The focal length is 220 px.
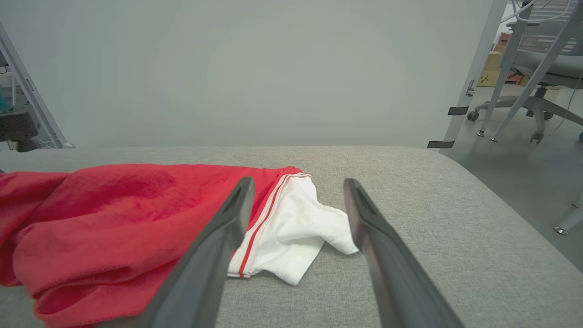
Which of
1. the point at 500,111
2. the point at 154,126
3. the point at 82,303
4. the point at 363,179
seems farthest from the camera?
the point at 500,111

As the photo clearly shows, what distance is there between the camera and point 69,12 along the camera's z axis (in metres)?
0.499

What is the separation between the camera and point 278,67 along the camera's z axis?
1.721 feet

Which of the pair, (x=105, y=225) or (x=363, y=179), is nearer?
(x=105, y=225)

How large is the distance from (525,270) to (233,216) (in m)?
0.289

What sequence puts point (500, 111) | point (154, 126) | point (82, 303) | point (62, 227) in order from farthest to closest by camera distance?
point (500, 111), point (154, 126), point (62, 227), point (82, 303)

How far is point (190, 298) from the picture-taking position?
0.056 m

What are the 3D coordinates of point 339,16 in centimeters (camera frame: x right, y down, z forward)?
(10.0, -30.8, 45.4)

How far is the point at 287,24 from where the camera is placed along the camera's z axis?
0.473 m

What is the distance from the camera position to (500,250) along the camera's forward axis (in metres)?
0.225

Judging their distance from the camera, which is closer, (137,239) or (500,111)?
(137,239)

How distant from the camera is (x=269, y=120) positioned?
603mm

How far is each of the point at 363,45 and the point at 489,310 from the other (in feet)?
1.599

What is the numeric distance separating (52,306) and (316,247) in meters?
0.204

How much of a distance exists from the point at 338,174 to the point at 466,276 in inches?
7.36

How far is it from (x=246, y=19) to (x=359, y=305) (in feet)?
1.780

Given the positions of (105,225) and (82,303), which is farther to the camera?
(105,225)

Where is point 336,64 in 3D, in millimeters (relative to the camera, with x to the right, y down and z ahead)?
(105, -229, 509)

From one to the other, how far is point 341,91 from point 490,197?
0.361 m

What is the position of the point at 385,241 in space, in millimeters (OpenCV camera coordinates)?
(31, 25, 73)

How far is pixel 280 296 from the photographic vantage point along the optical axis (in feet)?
0.605

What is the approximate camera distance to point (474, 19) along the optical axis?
1.412 feet

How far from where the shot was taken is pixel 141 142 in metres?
0.688
